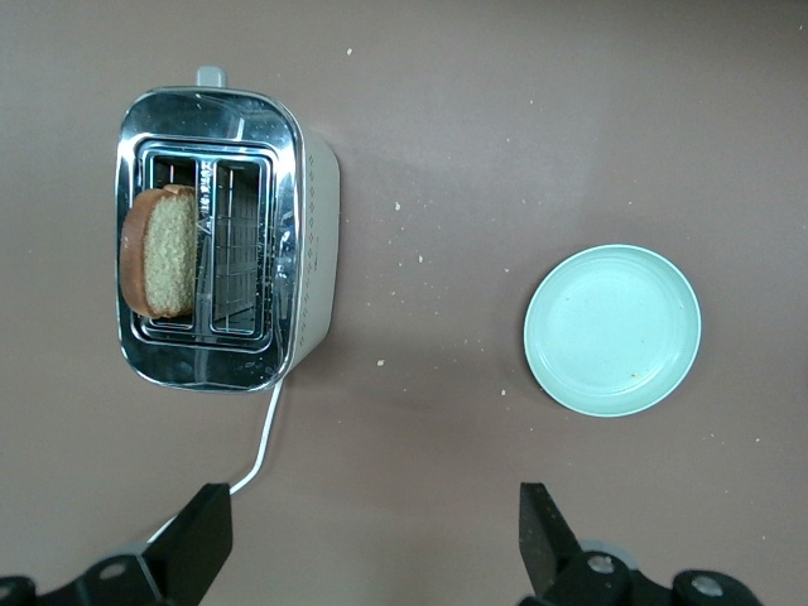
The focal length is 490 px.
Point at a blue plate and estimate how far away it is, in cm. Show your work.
Position in the image: (612, 322)
Endpoints: (524, 330), (700, 330)
Size in pixels = 700 - 524 = 176 px
True size: about 19.8 cm
Distance from the camera = focal length * true size / size in pixels = 490 * 19.8 / 176 = 55.1 cm
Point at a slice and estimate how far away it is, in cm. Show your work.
Position in the image: (158, 234)
Endpoints: (155, 317), (160, 190)
Size in pixels = sqrt((160 - 155)^2 + (317 - 190)^2) = 127 px
True size: about 9.7 cm
Distance from the camera = focal length * true size / size in pixels = 490 * 9.7 / 127 = 37.4 cm
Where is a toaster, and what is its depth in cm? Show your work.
Position in the image: (261, 173)
Endpoints: (227, 89), (227, 390)
Size in pixels = 390 - 89 = 301 px
True size: about 24.0 cm
Distance from the camera = focal length * true size / size in pixels = 490 * 24.0 / 301 = 39.1 cm
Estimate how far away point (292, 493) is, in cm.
61.3
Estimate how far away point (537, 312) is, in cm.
55.7
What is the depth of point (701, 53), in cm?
52.4
